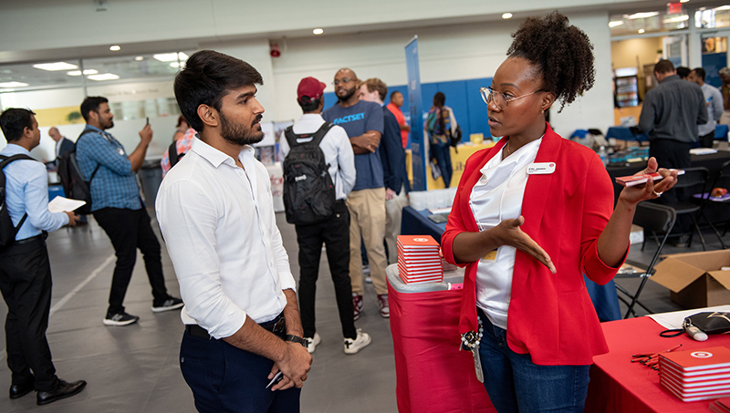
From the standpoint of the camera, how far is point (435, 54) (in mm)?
10734

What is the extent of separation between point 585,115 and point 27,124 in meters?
10.5

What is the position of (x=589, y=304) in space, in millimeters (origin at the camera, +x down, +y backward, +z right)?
(253, -1222, 583)

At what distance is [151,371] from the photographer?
10.3 feet

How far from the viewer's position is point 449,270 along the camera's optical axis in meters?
2.12

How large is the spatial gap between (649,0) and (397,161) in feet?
28.6

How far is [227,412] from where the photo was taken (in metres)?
1.25

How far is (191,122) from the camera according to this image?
125 centimetres

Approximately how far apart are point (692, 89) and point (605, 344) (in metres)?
5.03

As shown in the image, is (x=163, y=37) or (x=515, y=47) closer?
(x=515, y=47)

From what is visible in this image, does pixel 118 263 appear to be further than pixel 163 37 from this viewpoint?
No

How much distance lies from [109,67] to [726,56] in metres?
14.1

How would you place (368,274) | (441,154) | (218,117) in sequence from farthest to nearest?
(441,154), (368,274), (218,117)

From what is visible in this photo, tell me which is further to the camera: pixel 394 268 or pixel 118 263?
pixel 118 263

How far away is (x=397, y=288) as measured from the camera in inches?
76.1

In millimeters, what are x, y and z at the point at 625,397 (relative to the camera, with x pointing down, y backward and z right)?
(578, -1429, 789)

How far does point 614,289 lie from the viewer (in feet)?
8.47

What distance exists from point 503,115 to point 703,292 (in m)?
2.37

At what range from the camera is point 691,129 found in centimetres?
496

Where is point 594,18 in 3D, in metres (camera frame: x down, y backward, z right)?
(-4.03, -10.12, 4.92)

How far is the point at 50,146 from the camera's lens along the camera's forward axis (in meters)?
10.3

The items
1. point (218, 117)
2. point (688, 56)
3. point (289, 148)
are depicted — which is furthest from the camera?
point (688, 56)

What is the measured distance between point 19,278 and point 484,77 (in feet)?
32.8
